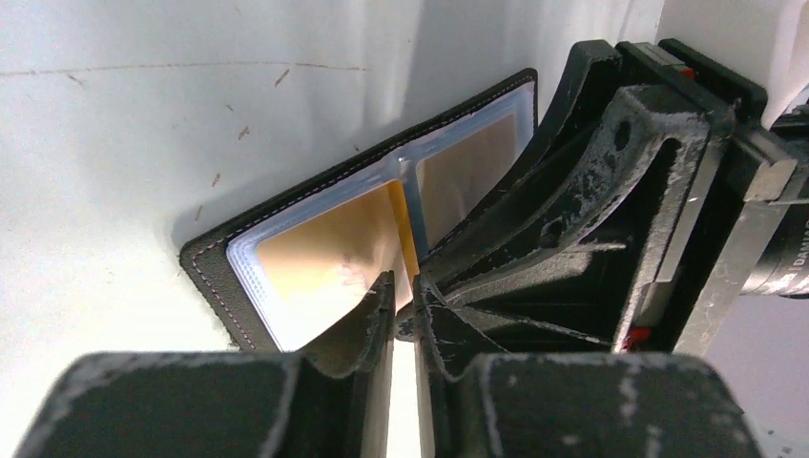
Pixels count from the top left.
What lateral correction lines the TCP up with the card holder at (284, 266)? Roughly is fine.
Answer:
0.04 meters left
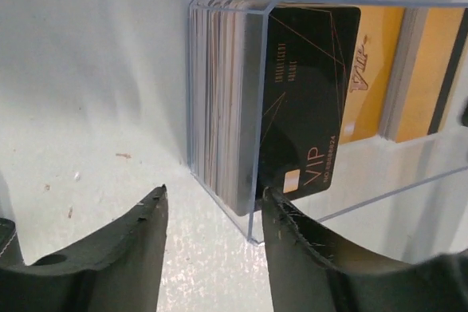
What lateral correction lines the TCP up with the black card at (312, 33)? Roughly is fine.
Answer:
0.04 meters right
